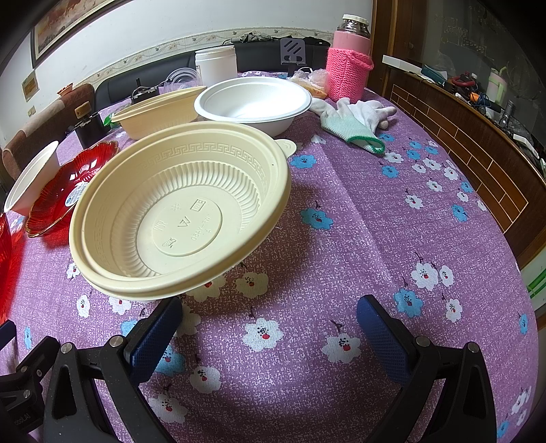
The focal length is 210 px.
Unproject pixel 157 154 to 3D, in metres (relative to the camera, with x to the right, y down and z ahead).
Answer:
(-0.094, -0.068, 0.148)

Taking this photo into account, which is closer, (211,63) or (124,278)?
(124,278)

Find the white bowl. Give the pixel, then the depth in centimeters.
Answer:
(253,102), 23.7 centimeters

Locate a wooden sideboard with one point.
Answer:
(478, 136)

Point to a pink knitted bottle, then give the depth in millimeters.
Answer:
(348, 65), 246 millimeters

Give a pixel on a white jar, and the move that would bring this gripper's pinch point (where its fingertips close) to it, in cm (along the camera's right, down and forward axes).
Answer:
(217, 65), offset (-10.0, -36.0, 16.2)

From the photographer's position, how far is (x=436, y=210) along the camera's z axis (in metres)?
0.155

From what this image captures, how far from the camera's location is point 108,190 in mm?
122

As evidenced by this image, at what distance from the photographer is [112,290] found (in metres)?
0.067

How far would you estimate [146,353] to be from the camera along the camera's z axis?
64 millimetres

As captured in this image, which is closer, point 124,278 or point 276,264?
point 124,278

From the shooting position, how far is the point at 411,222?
148 mm

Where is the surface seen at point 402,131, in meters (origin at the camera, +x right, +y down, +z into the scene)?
(0.193, -0.151, 0.233)

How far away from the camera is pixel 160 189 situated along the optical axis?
0.161m

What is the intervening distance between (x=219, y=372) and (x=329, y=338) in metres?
0.060

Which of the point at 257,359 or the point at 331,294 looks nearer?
the point at 257,359

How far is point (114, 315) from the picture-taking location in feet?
0.336

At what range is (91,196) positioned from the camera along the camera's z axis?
0.360 ft

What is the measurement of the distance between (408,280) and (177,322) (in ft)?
0.479

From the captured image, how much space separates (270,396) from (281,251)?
0.087 meters

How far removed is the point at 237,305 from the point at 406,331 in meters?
0.088
